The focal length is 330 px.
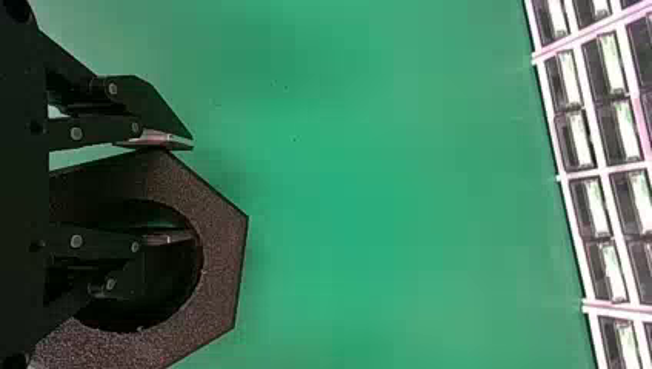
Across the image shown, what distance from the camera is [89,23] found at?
0.274m

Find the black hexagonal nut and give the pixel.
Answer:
[219, 257]

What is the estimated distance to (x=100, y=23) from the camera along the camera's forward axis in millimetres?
277

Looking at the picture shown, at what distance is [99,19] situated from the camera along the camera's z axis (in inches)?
10.91
